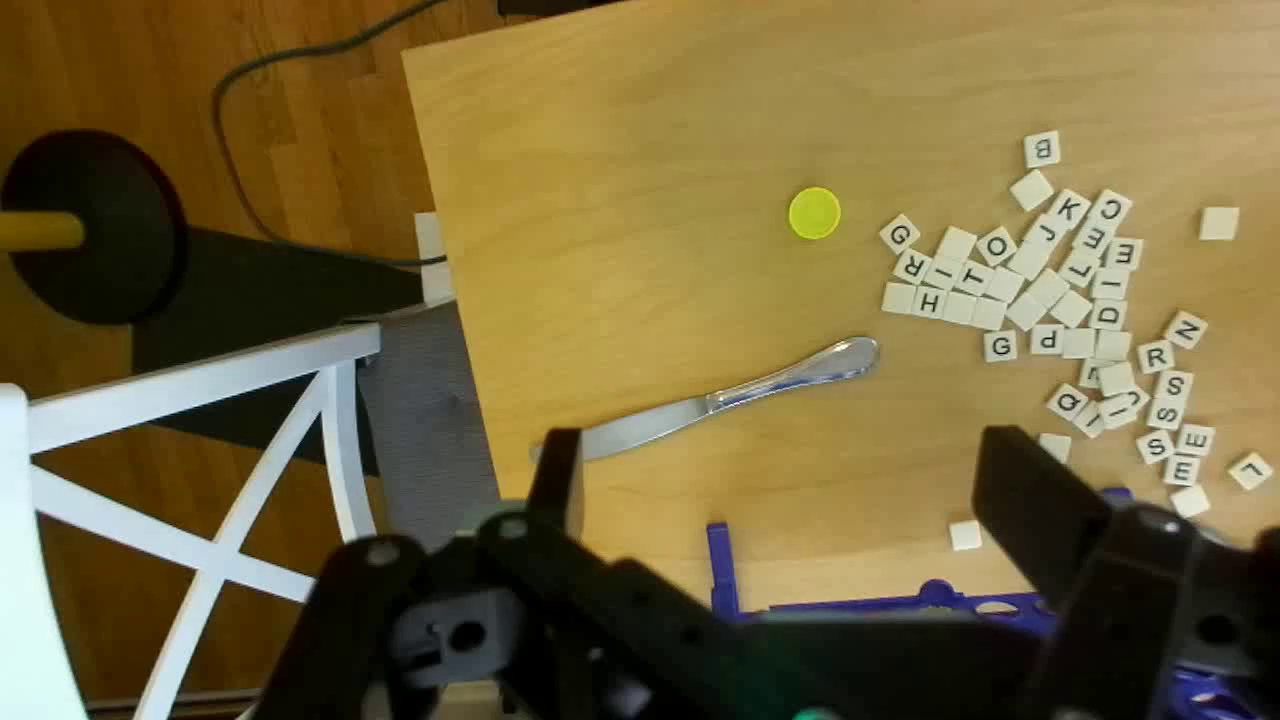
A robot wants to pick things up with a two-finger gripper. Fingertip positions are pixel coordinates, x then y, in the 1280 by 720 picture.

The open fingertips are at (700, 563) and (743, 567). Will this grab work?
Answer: Yes

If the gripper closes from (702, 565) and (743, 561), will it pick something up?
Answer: Yes

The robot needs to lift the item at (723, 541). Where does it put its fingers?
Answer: [[696, 565], [748, 562]]

